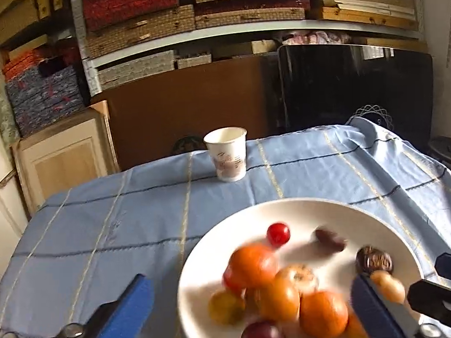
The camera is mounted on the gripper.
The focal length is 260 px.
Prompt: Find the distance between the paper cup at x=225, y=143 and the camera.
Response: Around 41.9 cm.

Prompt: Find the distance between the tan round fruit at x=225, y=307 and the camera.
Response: Around 22.2 cm.

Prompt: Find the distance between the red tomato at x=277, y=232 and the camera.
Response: Around 30.7 cm.

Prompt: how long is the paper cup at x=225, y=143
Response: Best guess, 10.2 cm.

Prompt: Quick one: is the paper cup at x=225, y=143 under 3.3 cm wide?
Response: no

